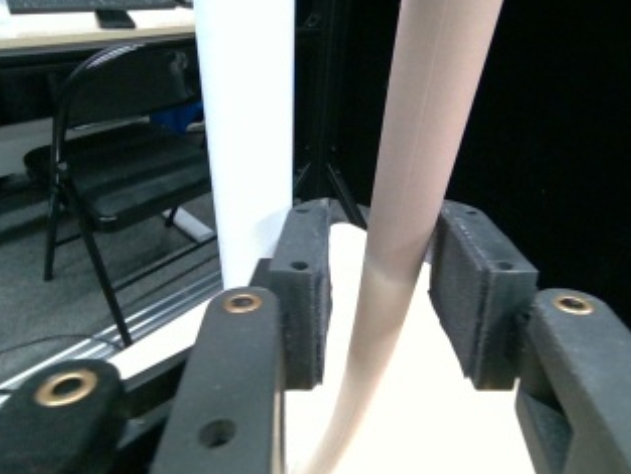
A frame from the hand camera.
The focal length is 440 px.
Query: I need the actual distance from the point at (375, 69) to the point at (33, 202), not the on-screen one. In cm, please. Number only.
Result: 142.1
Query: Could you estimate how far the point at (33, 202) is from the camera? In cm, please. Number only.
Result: 180.0
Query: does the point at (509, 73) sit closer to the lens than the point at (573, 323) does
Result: No.
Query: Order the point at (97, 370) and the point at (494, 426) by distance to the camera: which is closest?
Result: point at (97, 370)
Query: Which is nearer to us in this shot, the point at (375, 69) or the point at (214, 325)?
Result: point at (214, 325)
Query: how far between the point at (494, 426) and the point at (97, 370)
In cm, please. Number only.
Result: 42.0
